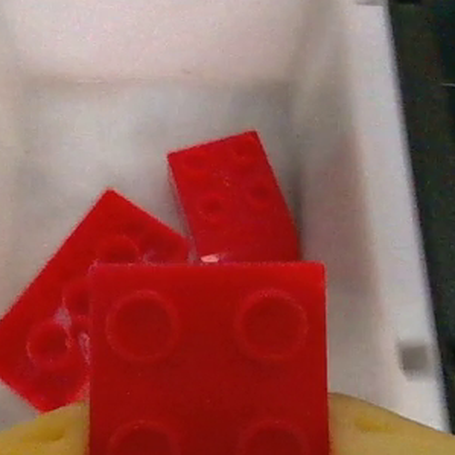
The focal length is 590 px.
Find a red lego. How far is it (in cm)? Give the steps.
Position in the image: (209, 408)
Endpoints: (90, 419), (326, 419)
Span in the image = 326 - 90 = 236 px
Actual span ≈ 2.9 cm
Distance from the camera = focal length × actual span / span in the image = 590 × 2.9 / 236 = 7.2 cm
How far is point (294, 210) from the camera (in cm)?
20.8
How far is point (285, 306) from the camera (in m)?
0.073
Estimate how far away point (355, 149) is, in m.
0.141
